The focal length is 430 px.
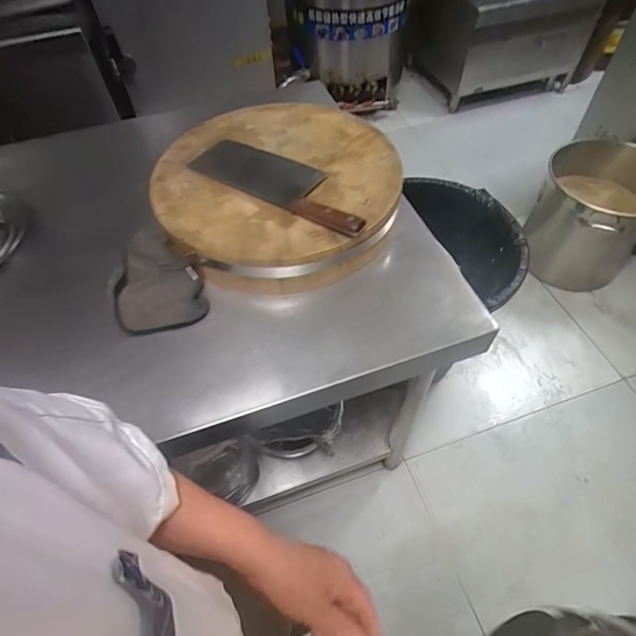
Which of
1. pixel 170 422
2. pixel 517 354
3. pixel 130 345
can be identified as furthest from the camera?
pixel 517 354

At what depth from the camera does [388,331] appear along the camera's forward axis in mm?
652

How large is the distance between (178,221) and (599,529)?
1.396 m

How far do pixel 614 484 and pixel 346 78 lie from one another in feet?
7.665

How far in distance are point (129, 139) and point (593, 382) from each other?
5.347 feet

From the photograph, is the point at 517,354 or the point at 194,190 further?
the point at 517,354

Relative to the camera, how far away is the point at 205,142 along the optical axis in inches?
33.14

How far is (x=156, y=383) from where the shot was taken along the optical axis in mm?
615

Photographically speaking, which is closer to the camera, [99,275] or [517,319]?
[99,275]

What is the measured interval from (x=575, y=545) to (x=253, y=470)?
925 millimetres

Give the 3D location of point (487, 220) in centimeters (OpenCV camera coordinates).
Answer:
(49.6, -28.6, 126.3)

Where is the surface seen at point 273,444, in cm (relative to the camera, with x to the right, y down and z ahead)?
(-11.1, 31.3, 107.2)

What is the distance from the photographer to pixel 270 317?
675mm

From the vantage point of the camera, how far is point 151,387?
610 millimetres

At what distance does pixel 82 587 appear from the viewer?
8.14 inches

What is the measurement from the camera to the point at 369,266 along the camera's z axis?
0.742 m

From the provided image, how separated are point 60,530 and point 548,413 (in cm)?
157.7

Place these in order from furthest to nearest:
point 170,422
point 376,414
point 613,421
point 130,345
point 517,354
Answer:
1. point 517,354
2. point 613,421
3. point 376,414
4. point 130,345
5. point 170,422

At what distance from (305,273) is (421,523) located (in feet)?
3.216

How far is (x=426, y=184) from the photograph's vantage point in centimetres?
136.4

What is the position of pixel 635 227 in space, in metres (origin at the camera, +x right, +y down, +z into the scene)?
(1.093, -0.311, 1.490)

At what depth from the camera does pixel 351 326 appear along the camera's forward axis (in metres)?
0.658

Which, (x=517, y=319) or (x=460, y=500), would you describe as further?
(x=517, y=319)
